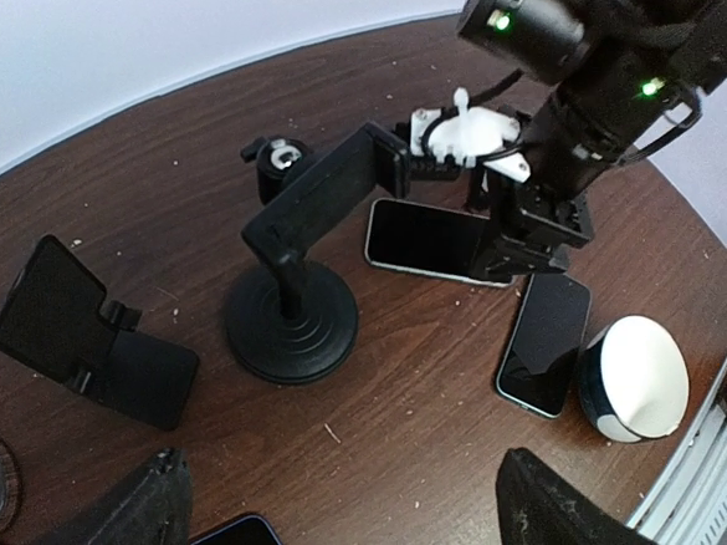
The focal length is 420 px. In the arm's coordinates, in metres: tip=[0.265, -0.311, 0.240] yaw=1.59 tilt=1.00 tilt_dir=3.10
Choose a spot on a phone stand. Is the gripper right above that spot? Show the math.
Phone stand: pixel (54, 326)
Going straight down, the gripper lands at: (316, 490)
Error right in the picture ≈ -0.156 m
Error up in the picture ≈ 0.066 m
Picture right, in the arm's axes = (cos(yaw), sin(yaw)) = (cos(1.59), sin(1.59)) = (-0.019, 1.000)
Picture up, in the arm's axes = (-sin(yaw), cos(yaw)) = (-1.000, -0.019)
Move = error right · picture right + error up · picture up = -0.156 · (-0.019, 1.000) + 0.066 · (-1.000, -0.019) = (-0.063, -0.157) m
Goal = tip + move = (0.265, -0.311) + (-0.063, -0.157) = (0.202, -0.468) m
Distance to move = √((-0.063)² + (-0.157)²) = 0.169 m
Lined up (within 0.02 m)? 0.169 ≥ 0.02, so no
